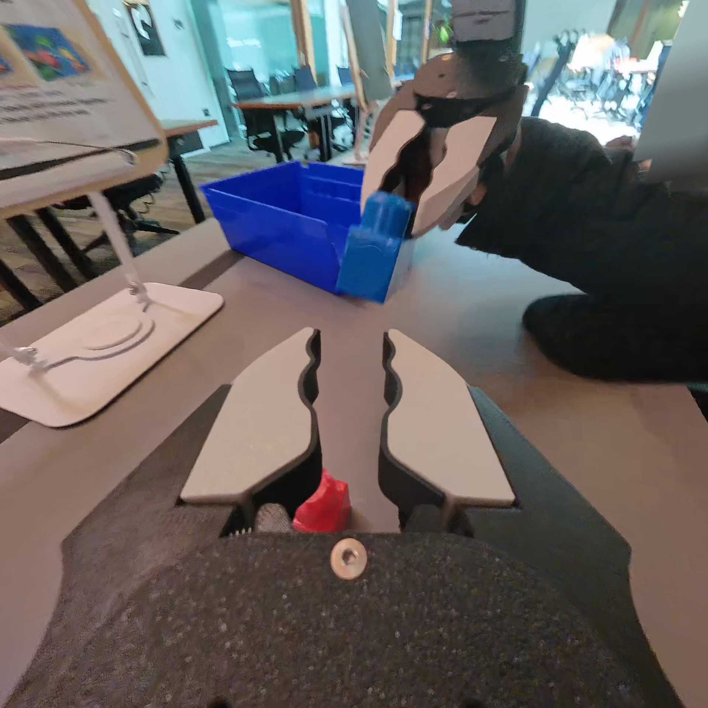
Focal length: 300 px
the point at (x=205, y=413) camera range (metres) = 0.082
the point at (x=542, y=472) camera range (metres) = 0.068
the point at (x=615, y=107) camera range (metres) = 4.103
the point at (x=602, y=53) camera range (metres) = 4.260
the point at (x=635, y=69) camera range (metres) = 4.077
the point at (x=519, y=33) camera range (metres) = 0.199
